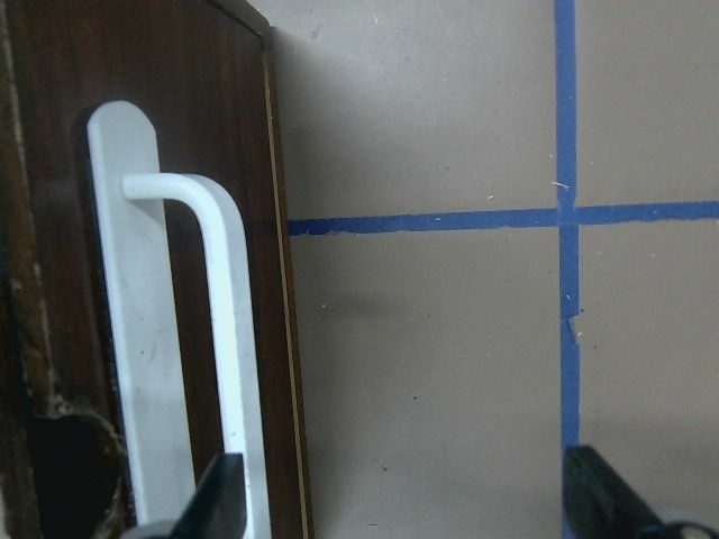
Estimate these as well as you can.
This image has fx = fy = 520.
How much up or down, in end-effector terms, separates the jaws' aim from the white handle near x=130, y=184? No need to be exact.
Shift 8 cm up to line up.
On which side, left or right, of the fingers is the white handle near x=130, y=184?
Left, I think.
